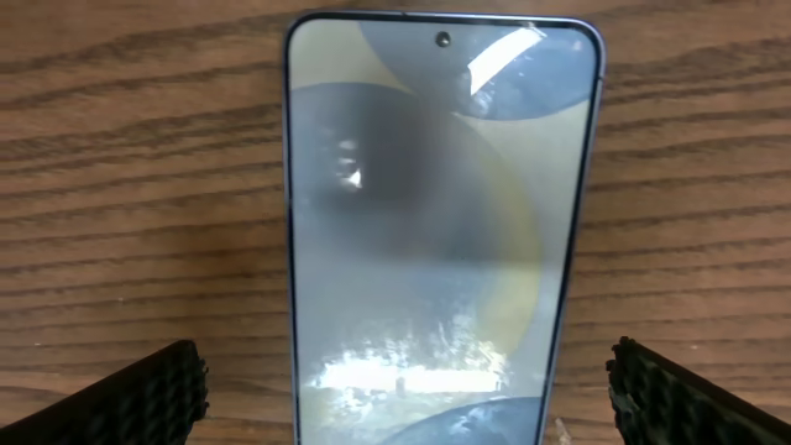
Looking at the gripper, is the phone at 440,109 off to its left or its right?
For alignment with the phone at 440,109, the direction of travel is right.
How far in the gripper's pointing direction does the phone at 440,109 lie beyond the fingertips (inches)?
Along where the gripper points, the separation between its tips and the phone at 440,109 is 1.2 in.
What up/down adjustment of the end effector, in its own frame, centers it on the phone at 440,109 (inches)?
The gripper's vertical error to the phone at 440,109, expressed in its own frame, is 2.1 in up.
